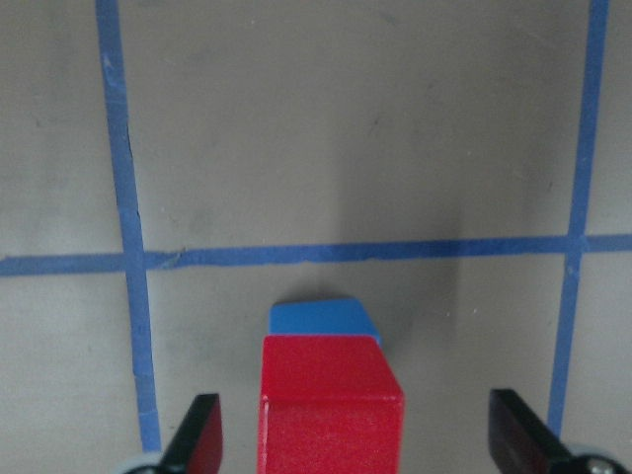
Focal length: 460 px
How far does the TCP still need to travel forward to reach the level of the blue block at pixel (332, 316)? [cm] Roughly is fine. Digits only.

6

In the wrist camera image, does the gripper need to move up or down to point straight at the blue block at pixel (332, 316)?

up

What is the red block at pixel (332, 395)'s position relative to the fingertips, in the tool frame? [cm] Roughly is fine. Digits only. Use signs: + is right and up and forward.

-1, 1, -1

